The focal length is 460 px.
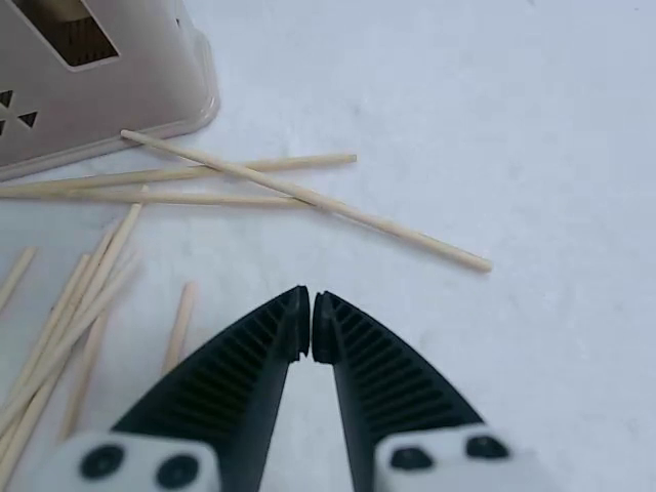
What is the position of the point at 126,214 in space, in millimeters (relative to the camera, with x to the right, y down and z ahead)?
(-107, -16, 235)

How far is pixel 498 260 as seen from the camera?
8.12 inches

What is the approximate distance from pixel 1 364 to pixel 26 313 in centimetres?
2.5

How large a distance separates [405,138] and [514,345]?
4.40 inches

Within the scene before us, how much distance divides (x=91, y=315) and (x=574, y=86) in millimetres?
261

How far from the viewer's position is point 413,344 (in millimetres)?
197

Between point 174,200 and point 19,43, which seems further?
point 174,200

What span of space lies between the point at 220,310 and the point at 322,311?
97 mm

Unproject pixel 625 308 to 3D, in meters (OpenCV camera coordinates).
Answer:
(0.120, 0.026, 0.193)

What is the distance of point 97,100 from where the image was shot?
216mm

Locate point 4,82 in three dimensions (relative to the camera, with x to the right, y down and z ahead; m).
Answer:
(-0.141, -0.069, 0.194)

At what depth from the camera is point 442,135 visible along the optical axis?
23.3cm

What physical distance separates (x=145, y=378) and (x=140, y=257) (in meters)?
0.058

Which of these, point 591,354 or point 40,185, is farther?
point 40,185

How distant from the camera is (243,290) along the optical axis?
213mm

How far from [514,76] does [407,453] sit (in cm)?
22.3

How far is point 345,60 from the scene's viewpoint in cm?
25.7

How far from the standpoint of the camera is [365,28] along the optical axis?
10.43 inches

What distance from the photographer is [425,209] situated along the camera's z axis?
21.9cm

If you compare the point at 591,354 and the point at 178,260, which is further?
the point at 178,260

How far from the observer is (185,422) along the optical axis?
0.084 metres
